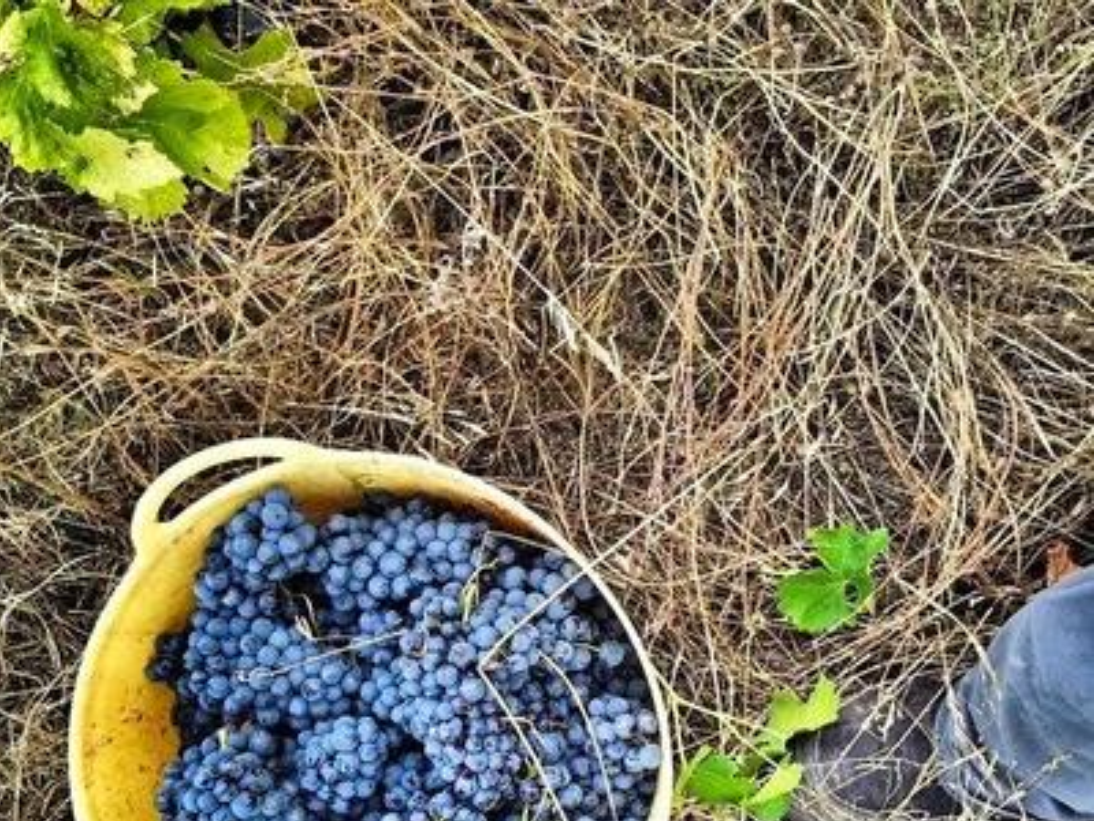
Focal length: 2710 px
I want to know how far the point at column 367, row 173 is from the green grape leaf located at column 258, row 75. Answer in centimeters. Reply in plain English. The actual distance between the point at column 367, row 173 and the green grape leaf located at column 258, row 75 is close to 12 cm.
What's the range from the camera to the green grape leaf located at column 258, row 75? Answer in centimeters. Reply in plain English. Looking through the camera, the green grape leaf located at column 258, row 75 is about 191 cm away.
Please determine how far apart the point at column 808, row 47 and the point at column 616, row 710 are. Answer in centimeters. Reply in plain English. A string stretched from the point at column 808, row 47 to the point at column 616, row 710 would measure 52 cm.
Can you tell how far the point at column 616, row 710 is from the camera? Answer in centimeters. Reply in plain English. The scene depth at the point at column 616, row 710 is 182 cm.
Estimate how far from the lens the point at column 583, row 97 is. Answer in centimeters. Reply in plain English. The point at column 583, row 97 appears at a camera distance of 197 cm.
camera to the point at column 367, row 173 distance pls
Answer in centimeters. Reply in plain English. Relative to the camera, the point at column 367, row 173 sits at a depth of 198 cm.
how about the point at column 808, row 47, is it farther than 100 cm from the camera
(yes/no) Yes
